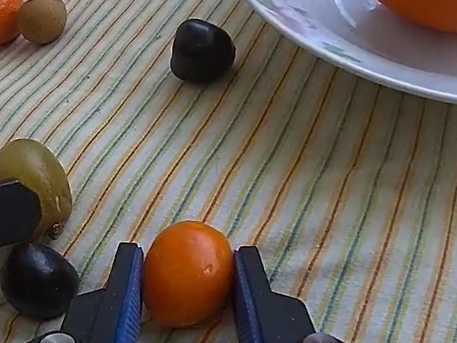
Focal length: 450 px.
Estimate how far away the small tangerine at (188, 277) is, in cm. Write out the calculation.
Actual span ~ 2.8 cm
Endpoints: (188, 220), (188, 327)
Span in pixels = 327 - 220 = 107 px
Distance = focal length * actual span / span in pixels = 450 * 2.8 / 107 = 11.8 cm
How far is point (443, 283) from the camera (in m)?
0.109
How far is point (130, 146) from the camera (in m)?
0.167
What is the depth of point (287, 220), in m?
0.133
